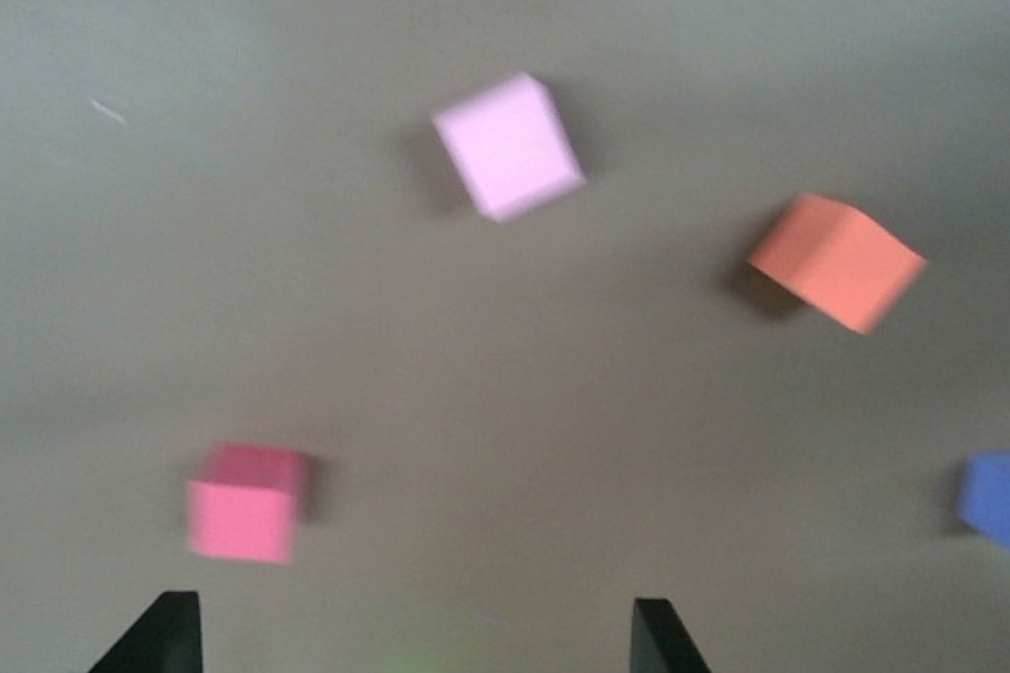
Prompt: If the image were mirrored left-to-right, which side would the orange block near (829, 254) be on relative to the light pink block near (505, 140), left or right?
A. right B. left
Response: B

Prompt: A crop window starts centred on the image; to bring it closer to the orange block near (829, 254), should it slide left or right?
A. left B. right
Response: B

